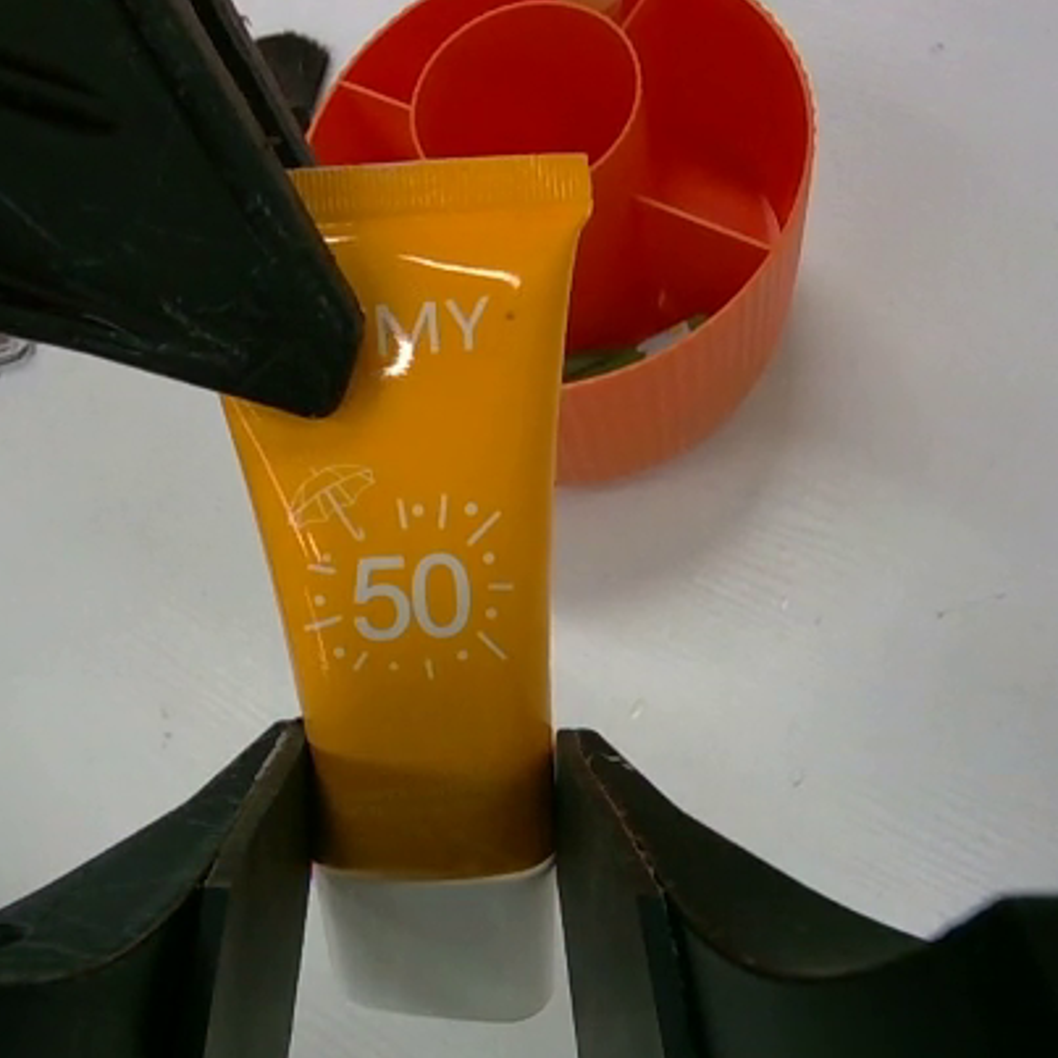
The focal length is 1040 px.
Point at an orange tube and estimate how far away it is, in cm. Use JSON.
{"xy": [421, 544], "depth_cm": 12.4}
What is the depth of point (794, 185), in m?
0.30
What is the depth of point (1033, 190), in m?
0.35
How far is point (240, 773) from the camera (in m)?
0.12
